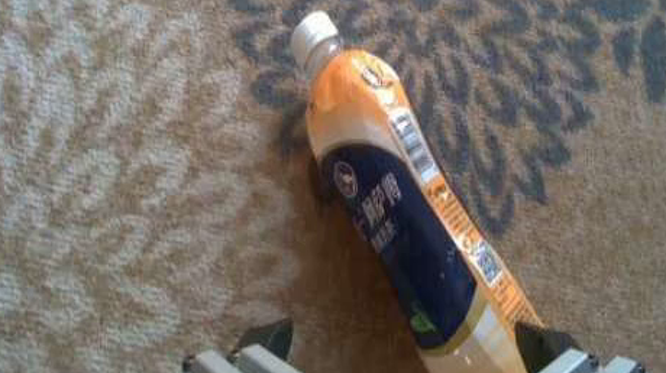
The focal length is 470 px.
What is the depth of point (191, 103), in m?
0.308
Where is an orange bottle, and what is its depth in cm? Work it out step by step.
Pixel: (413, 243)
Opposite edges: (358, 231), (444, 181)
Span in the image = √((444 - 358)² + (231 - 181)²) = 99 px
Physical span ≈ 5.4 cm
Depth = focal length · physical span / span in the image = 470 · 5.4 / 99 = 25.6 cm
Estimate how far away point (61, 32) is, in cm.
30.6
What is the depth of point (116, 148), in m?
0.294
